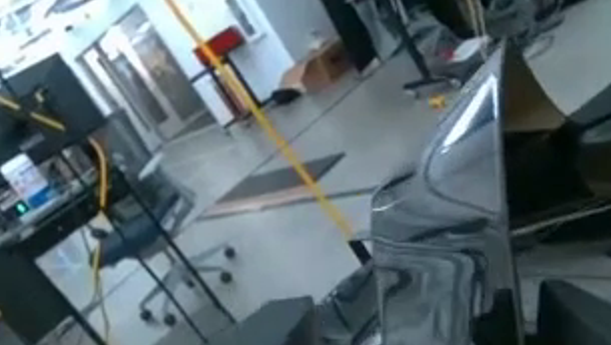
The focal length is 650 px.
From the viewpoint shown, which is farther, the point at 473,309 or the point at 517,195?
the point at 517,195

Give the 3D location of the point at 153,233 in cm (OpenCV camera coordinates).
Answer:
(-72.3, 29.6, 319.1)

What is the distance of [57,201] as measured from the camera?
2645 mm

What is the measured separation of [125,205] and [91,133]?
45.1 cm

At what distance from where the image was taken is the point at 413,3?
452.2 cm

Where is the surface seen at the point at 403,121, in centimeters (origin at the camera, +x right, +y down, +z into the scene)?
(64.6, -33.0, 420.0)

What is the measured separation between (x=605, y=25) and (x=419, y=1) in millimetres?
1324

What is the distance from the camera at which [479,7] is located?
4.383 metres

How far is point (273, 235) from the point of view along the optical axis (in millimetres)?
3854

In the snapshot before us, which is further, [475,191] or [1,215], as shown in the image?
[1,215]

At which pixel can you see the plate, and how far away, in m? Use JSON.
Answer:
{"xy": [453, 295], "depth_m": 0.104}

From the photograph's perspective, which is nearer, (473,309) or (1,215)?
(473,309)

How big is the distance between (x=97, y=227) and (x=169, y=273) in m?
0.990

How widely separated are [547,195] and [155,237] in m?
3.165

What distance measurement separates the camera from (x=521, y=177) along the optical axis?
0.148 m

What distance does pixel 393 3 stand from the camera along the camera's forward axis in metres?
4.498

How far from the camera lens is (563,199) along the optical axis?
6.00 inches

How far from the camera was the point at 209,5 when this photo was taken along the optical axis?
5.690m
